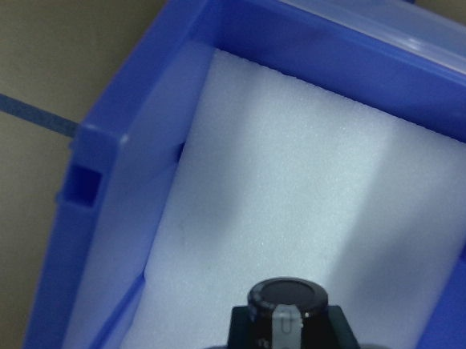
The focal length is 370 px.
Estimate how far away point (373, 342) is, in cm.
26.0
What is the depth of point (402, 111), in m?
0.223
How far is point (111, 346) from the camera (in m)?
0.215
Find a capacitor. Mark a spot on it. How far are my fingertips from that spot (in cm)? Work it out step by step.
Where the fingertips would meet: pixel (286, 328), depth ≈ 16.0 cm
Capacitor: pixel (287, 307), depth ≈ 13.4 cm
Forward = object depth − fingertip depth = 13.4 − 16.0 = -2.6 cm
Right of the fingertips ≈ -0.1 cm
Down from the fingertips ≈ -1.7 cm
Straight-line distance = √(forward² + right² + down²) = √((-2.6)² + (-0.1)² + (-1.7)²) = 3.1 cm
